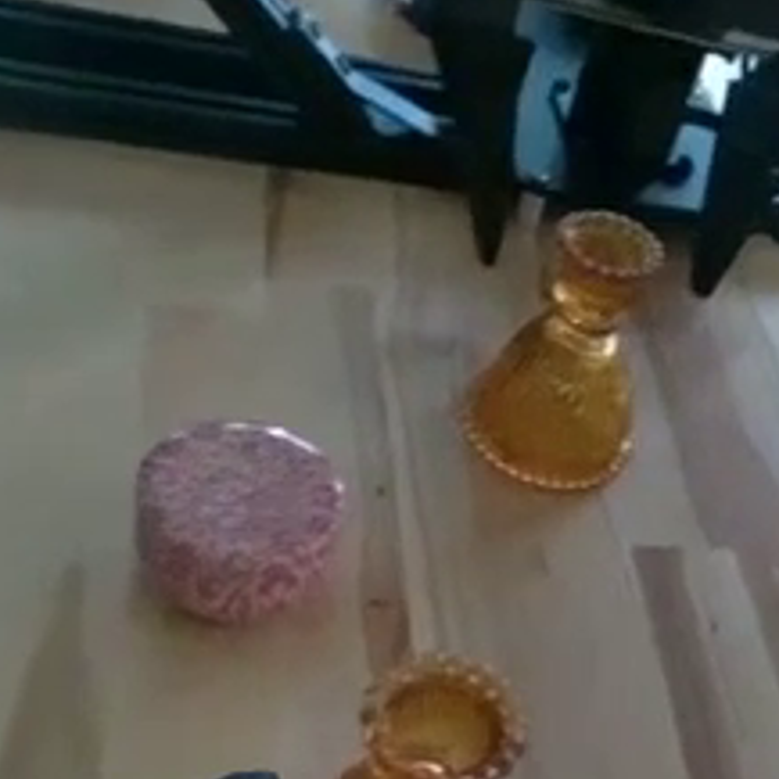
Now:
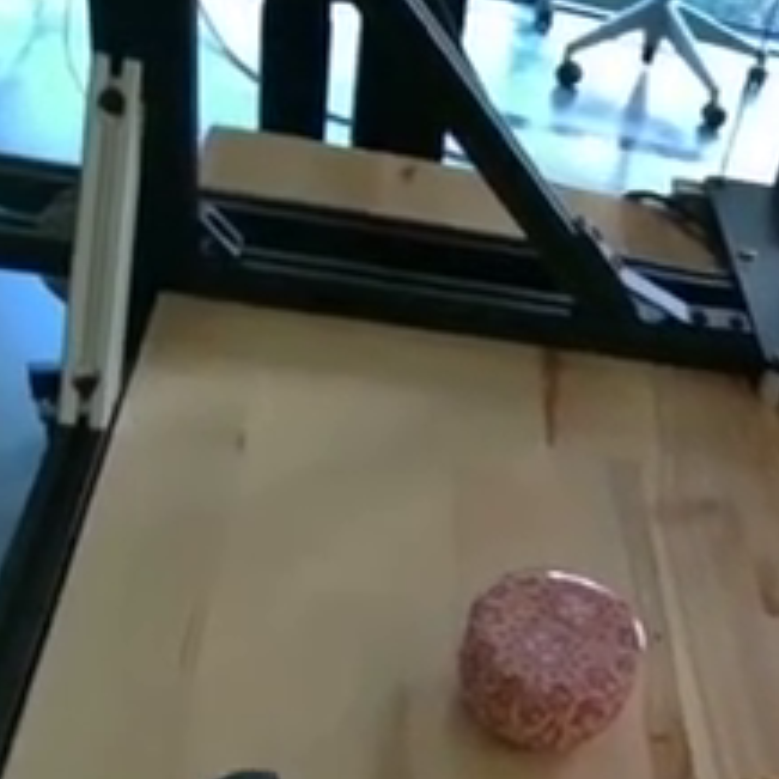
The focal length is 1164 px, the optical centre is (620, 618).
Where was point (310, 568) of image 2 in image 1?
out of view
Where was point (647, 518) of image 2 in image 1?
[378, 358]
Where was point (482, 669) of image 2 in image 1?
[152, 536]
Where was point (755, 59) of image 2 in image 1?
out of view
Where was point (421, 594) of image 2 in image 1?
[103, 451]
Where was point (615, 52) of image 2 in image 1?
out of view
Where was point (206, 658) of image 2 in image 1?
out of view
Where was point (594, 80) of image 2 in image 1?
out of view
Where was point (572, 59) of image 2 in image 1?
out of view
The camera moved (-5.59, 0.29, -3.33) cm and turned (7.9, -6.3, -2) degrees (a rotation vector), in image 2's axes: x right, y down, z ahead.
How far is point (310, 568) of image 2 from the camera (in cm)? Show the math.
Same point in image 1: out of view, so can't triangulate
Estimated depth ≈ 45.4 cm
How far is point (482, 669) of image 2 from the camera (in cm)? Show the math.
Same point in image 1: (152, 536)
Lens distortion: small
Corrected for the turn = (152, 536) rotated by (-7.9, 6.3, 2) degrees = (296, 683)
Shift in x = 296 - 482 = -186 px
Pixels from centre = 296 - 620 = -324 px
Depth = (focal length · move right - pixels from centre · move ahead) / shift = (1164 · (-5.59) - (-324) · (-3.33)) / (-186) = (-6506.76 - 1078.92) / (-186) = -7585.68 / (-186) = 40.8 cm
